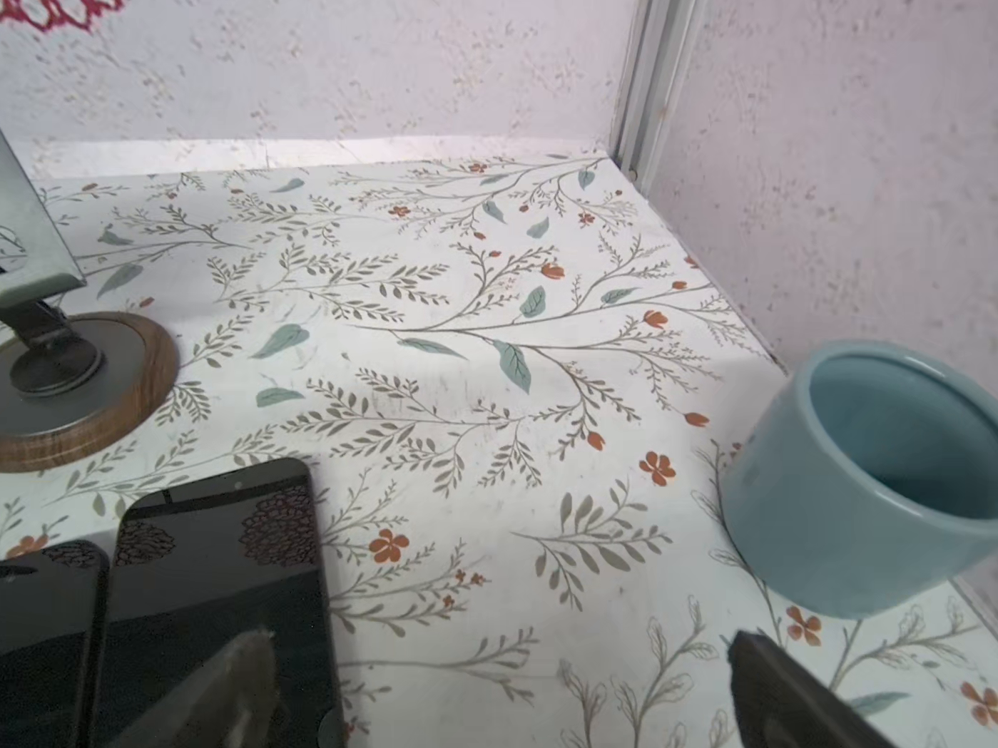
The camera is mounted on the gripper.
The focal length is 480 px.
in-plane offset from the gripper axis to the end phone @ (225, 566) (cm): left 10.4; down 5.1
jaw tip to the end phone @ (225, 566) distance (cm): 13.7
